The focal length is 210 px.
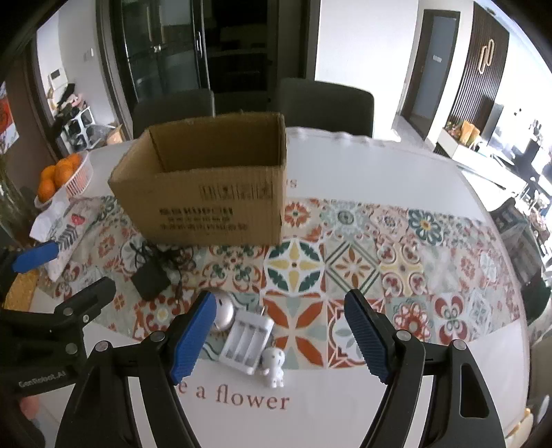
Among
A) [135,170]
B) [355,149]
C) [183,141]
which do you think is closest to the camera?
[135,170]

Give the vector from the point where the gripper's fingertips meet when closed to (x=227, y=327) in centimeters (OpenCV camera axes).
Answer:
(-6.5, 7.5, 11.2)

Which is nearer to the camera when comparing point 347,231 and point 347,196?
point 347,231

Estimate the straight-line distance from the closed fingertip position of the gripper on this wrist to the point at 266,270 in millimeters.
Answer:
180

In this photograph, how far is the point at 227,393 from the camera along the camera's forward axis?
0.205 metres

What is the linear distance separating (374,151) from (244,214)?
17.69 inches

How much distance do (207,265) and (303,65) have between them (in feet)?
4.549

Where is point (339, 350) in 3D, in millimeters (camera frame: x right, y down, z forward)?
(78, 147, 239)

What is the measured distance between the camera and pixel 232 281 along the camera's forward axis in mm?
296

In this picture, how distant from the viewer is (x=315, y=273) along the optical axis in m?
0.305

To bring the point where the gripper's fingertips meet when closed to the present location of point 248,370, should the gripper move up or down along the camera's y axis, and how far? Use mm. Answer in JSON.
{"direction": "down", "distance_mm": 114}

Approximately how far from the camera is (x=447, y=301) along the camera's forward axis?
0.880ft

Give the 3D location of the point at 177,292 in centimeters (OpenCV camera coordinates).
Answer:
(-14.6, 8.0, 27.3)

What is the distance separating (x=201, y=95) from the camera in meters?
0.543

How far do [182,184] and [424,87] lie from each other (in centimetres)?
383.9

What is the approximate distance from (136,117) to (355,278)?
0.887 meters

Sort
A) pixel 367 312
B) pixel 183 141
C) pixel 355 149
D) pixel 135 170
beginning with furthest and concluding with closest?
pixel 355 149 → pixel 183 141 → pixel 135 170 → pixel 367 312

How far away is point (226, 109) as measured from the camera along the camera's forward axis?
226.0cm

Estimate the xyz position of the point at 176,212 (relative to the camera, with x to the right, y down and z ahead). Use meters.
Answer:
(-0.134, -0.032, 0.254)

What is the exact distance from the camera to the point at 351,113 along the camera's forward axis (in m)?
0.642

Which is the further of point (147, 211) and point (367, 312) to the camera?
point (147, 211)

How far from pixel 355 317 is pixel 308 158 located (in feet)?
1.446

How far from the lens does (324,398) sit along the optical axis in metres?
0.203

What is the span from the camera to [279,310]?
0.272 meters

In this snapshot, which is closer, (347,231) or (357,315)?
(357,315)

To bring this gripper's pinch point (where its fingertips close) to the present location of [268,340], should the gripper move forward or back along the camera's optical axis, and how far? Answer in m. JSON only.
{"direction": "forward", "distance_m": 0.119}

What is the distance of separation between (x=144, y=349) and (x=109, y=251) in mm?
378
